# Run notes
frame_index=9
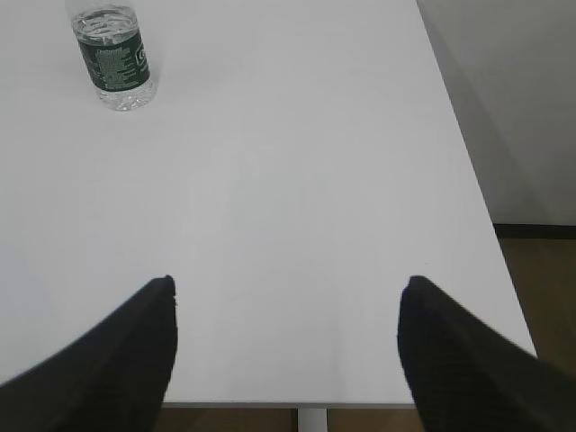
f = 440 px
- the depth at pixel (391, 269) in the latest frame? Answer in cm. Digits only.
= 37.5
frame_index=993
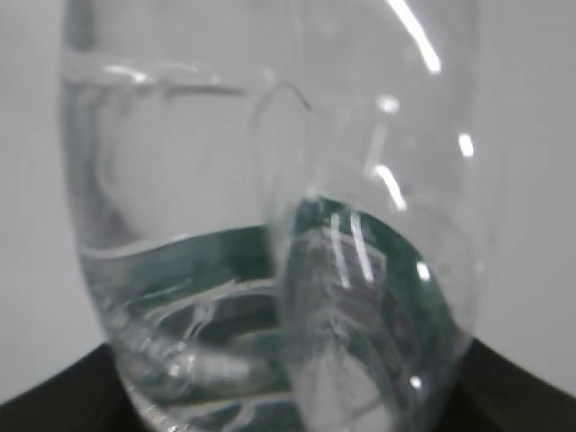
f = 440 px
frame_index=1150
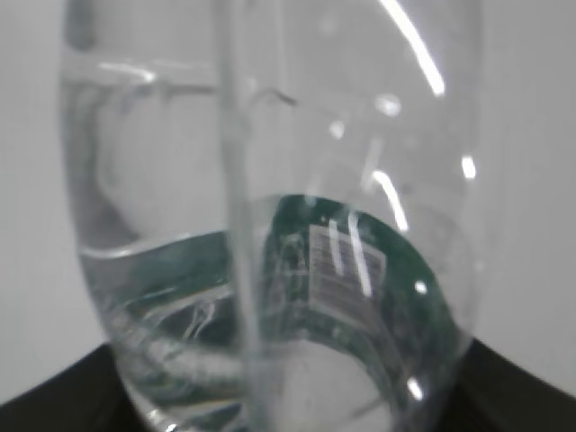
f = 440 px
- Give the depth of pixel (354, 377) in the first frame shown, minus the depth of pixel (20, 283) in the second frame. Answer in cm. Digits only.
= 5.2
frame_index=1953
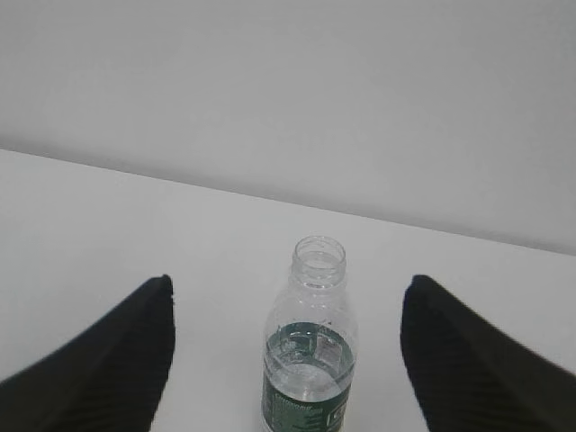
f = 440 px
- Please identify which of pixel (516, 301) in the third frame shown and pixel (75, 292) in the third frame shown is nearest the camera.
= pixel (516, 301) in the third frame shown
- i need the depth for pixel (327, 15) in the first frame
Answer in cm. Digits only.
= 61.6
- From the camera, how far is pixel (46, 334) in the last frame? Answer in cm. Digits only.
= 39.4
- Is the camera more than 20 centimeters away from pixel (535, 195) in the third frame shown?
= Yes
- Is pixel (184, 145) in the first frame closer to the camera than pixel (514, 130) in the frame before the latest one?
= No
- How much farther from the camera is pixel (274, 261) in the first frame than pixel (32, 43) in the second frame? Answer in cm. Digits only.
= 7.2
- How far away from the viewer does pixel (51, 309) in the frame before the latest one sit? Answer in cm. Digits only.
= 31.8
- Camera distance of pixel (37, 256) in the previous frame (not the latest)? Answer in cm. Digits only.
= 30.4
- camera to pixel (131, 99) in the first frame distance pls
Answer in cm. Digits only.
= 47.7
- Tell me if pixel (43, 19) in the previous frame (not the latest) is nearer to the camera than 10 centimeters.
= No
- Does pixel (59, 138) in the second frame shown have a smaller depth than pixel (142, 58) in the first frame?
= Yes
